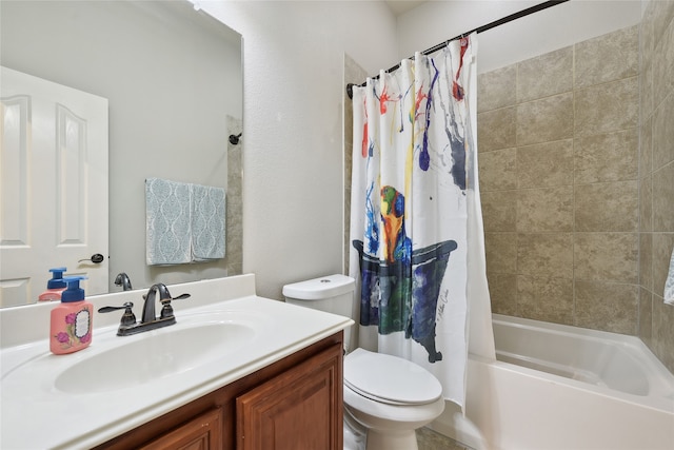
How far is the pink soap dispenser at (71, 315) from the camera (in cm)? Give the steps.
Endpoints: (72, 276), (69, 354)
Actual size ≈ 17.4 cm
Size in pixels = √((72 - 69)² + (354 - 276)²) = 78 px
Focal length ≈ 280 px
Distance = focal length · actual size / size in pixels = 280 · 17.4 / 78 = 62.5 cm
